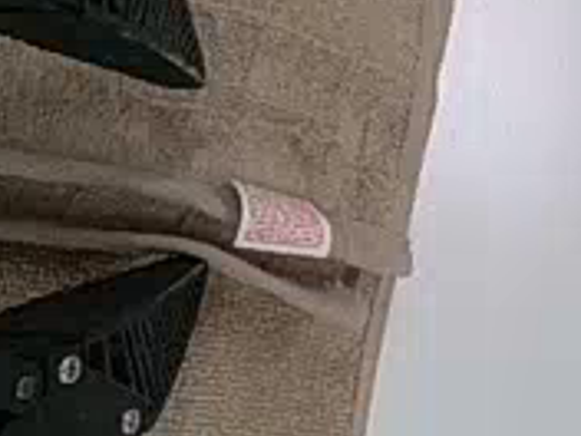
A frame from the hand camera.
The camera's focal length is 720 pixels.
How far is the raised hem at (77, 209) from me, looking through this camera, in centimetres? Answer in a sentence.
It's 19.5 cm away.
How far away from the viewer does point (212, 219) sit, in centimetres? Tell me briefly.
20.3 cm.
Does point (28, 156) appear deeper in the image than point (348, 213)? True or false?
False
How far apart, point to point, are point (569, 305) and the raised hem at (77, 209), in centimetres? Tell me briefly.
Roughly 20.6 cm in a straight line.
Work out how far point (242, 269) is from the camera's viewpoint. (Unit: centimetres) Tell me briefly.
Roughly 21.0 cm.
Work out whether point (282, 206) or point (559, 51) is the more distant one. Answer in a sentence.
Point (559, 51) lies farther out.
